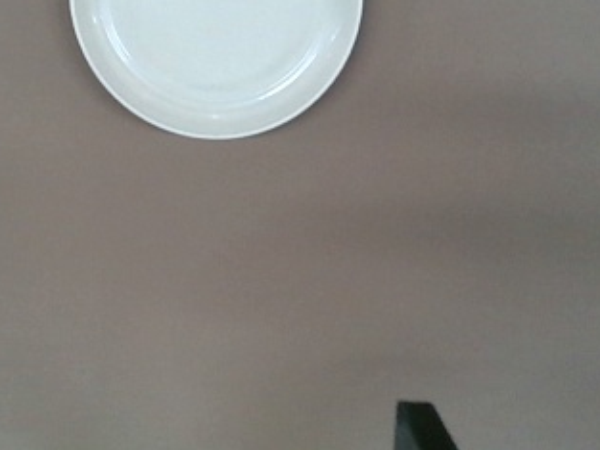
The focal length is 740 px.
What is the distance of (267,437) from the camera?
668 mm

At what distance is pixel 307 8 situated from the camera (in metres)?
0.51

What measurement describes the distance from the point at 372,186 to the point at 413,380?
0.18 m

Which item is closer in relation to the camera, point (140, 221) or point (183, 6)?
point (183, 6)

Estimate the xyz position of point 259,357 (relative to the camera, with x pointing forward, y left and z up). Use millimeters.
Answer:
(633, 35, -109)

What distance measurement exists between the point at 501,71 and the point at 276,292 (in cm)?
24.2

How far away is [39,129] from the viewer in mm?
539

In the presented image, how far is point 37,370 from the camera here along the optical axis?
62.5 centimetres

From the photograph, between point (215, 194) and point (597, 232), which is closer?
point (215, 194)

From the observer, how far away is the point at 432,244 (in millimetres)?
602

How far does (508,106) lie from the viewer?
0.56m

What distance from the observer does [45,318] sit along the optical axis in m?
0.60

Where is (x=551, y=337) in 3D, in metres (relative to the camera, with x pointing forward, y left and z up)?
(0.645, -0.206, -0.092)

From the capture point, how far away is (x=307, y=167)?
567 millimetres

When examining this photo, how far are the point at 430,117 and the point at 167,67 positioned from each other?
0.650 feet

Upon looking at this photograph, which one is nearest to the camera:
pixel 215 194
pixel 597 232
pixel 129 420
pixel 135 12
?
pixel 135 12

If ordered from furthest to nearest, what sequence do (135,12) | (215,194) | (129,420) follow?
(129,420) → (215,194) → (135,12)

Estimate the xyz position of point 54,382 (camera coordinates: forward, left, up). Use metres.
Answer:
(0.630, 0.209, -0.133)

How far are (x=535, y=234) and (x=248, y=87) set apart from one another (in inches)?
10.10

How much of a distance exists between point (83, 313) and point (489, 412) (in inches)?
14.04

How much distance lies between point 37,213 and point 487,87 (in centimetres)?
35.6

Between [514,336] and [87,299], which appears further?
[514,336]

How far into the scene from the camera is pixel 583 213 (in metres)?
0.60
